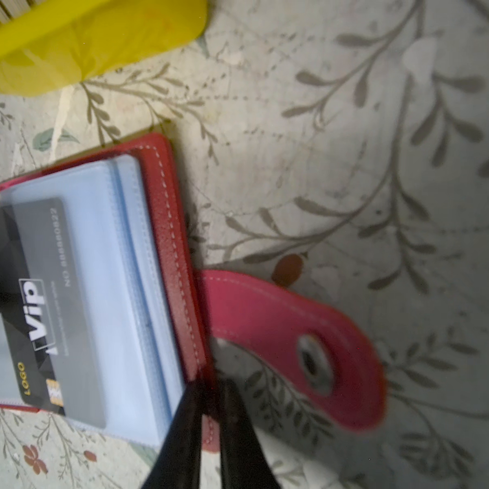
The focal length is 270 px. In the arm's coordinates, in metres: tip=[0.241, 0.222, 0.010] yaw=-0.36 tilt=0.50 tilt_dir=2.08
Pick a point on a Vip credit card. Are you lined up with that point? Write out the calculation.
Vip credit card: pixel (47, 296)
Going straight down, the gripper lands at: (217, 393)
Offset right in the picture ≈ -0.060 m
Offset up in the picture ≈ 0.030 m
Picture right, in the arm's axes = (cos(yaw), sin(yaw)) = (cos(-0.36), sin(-0.36)) = (0.936, -0.352)
Picture up, in the arm's axes = (-sin(yaw), cos(yaw)) = (0.352, 0.936)
Move = offset right × picture right + offset up × picture up = -0.060 × (0.936, -0.352) + 0.030 × (0.352, 0.936) = (-0.046, 0.049) m
New position = tip + move = (0.241, 0.222) + (-0.046, 0.049) = (0.195, 0.271) m
Length of the move = √((-0.046)² + 0.049²) = 0.067 m
Lined up (within 0.02 m)? 0.067 ≥ 0.02, so no
